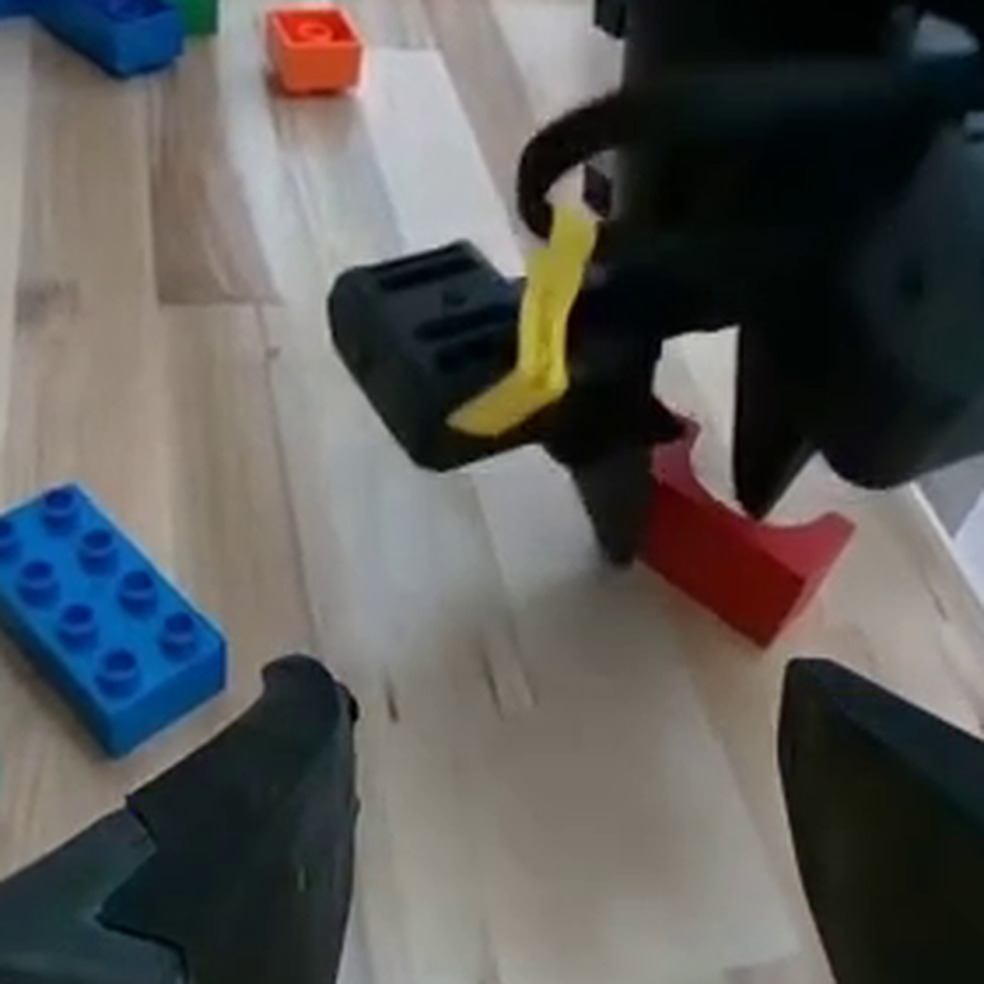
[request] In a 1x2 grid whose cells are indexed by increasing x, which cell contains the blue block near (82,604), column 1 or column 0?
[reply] column 0
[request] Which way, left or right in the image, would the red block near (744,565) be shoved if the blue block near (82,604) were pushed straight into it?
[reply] right
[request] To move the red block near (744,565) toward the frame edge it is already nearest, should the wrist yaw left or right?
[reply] left
